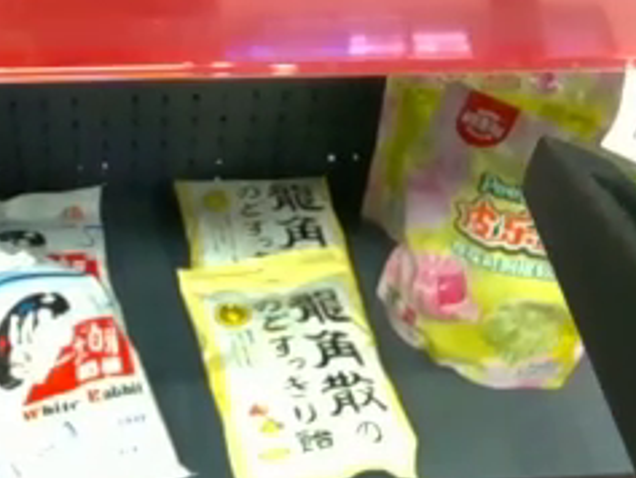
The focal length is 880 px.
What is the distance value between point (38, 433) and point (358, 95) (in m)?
0.354

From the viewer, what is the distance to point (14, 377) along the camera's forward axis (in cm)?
54.1

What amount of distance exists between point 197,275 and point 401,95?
0.639ft

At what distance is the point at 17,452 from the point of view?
51.6 centimetres

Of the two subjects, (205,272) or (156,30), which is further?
(205,272)

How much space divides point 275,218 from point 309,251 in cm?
4.0

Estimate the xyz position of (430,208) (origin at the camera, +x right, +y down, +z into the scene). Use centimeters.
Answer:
(7.1, -2.1, 61.2)

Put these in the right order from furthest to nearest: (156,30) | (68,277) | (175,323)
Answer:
1. (175,323)
2. (68,277)
3. (156,30)

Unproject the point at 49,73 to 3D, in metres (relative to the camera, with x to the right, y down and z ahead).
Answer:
(-0.084, -0.052, 0.266)

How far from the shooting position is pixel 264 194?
712mm

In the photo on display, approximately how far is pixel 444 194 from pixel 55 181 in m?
0.307

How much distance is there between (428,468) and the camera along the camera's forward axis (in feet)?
1.985

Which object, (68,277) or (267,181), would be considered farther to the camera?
(267,181)

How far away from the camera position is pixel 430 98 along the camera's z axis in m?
0.629

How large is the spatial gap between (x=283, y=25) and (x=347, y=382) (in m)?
0.367

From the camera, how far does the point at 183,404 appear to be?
0.591 metres

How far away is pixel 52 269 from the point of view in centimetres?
56.7

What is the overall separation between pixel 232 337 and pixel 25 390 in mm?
148

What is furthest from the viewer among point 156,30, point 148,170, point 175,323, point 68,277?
point 148,170

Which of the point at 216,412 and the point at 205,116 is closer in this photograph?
the point at 216,412

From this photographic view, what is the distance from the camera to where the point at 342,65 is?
29.1cm

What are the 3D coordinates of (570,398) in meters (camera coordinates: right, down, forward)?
(0.171, 0.111, 0.672)

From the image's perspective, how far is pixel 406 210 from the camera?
2.056ft
